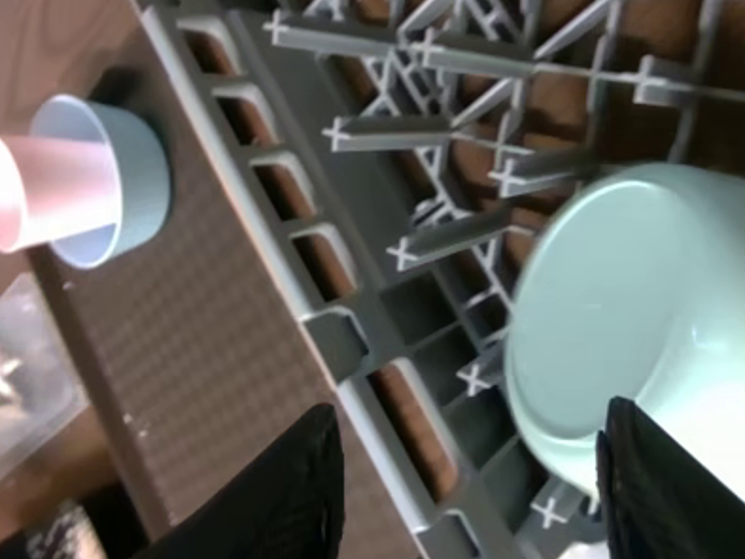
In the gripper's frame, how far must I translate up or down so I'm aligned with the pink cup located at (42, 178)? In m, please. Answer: down 0.060
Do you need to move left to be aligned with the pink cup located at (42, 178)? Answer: yes
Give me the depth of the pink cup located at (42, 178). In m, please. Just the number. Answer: 0.388
